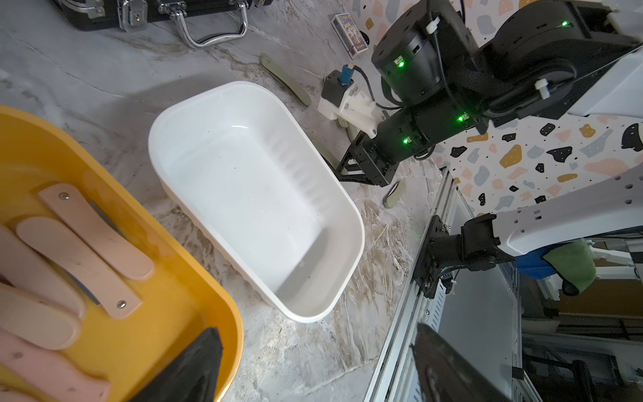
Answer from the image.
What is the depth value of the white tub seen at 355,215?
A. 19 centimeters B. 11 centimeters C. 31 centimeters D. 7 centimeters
C
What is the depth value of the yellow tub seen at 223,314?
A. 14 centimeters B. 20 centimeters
B
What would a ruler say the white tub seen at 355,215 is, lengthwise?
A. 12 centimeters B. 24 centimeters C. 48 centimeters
B
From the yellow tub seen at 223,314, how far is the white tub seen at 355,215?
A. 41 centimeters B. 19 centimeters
B
